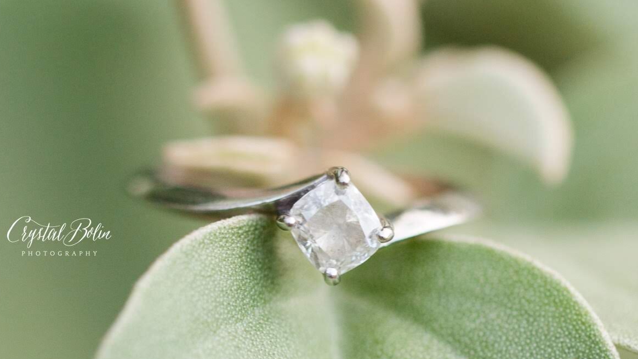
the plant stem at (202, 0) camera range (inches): 4
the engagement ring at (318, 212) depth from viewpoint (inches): 3
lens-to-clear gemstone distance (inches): 3
